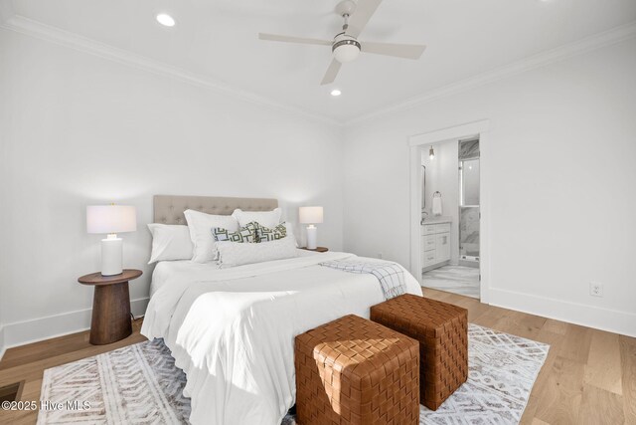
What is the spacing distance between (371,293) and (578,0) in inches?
105

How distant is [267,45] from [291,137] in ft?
5.38

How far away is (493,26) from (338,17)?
4.37 ft

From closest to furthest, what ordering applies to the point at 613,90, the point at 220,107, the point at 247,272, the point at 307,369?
1. the point at 307,369
2. the point at 247,272
3. the point at 613,90
4. the point at 220,107

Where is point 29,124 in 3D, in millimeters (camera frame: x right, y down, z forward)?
(-2396, -726, 2346)

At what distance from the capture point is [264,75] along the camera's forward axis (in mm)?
3211

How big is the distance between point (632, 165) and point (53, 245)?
503 cm

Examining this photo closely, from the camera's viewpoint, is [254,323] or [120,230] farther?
[120,230]

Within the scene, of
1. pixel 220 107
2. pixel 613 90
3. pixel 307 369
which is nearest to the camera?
pixel 307 369

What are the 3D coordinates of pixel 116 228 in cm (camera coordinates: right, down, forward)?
(-167, 13, 234)

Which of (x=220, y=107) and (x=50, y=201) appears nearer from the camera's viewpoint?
(x=50, y=201)

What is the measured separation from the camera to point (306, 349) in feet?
4.55

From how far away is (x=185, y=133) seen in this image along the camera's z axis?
318 cm

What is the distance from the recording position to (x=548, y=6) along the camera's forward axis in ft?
7.09

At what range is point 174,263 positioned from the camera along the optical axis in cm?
262

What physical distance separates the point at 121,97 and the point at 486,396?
3.82 m

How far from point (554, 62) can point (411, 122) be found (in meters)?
1.58

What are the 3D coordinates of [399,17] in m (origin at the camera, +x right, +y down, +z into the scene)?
(0.66, -1.56, 2.26)

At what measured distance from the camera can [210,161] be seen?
11.1ft

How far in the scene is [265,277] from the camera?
2.01 m

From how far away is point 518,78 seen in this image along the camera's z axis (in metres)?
3.04

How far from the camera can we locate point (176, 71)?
121 inches

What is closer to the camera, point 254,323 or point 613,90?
point 254,323
